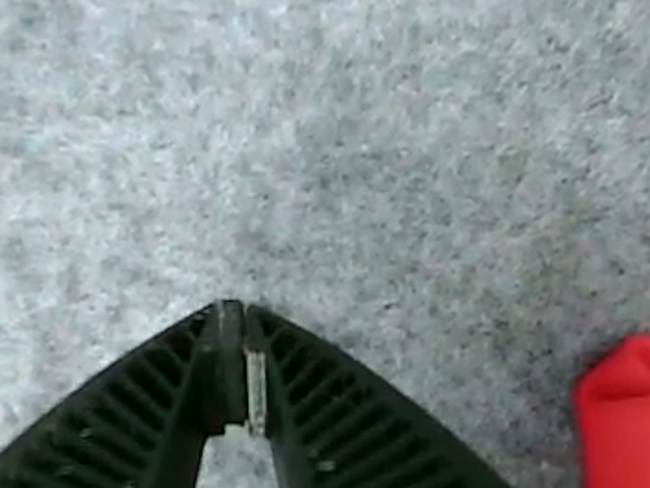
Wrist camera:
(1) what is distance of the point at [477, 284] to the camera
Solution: approximately 133 millimetres
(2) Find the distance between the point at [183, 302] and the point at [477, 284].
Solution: approximately 46 millimetres
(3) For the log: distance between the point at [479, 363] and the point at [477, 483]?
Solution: approximately 47 millimetres
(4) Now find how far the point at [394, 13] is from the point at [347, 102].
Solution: approximately 14 millimetres
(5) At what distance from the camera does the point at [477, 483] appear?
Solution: approximately 92 millimetres
